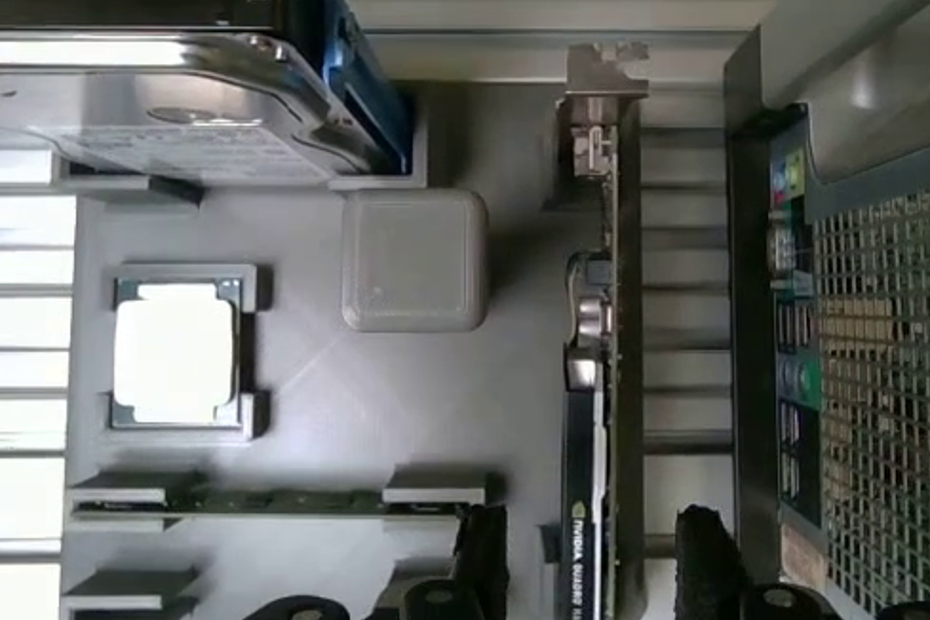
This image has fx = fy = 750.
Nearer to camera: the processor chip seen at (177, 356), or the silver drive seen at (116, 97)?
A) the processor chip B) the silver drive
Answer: B) the silver drive
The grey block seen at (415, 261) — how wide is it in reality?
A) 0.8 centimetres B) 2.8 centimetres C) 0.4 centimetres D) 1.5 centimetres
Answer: B) 2.8 centimetres
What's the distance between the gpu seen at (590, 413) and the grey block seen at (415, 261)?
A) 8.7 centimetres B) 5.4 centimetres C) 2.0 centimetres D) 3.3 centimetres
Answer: A) 8.7 centimetres
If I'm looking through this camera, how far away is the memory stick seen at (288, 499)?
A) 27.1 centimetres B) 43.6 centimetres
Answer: A) 27.1 centimetres
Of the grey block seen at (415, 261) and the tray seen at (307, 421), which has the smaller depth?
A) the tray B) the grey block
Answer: B) the grey block
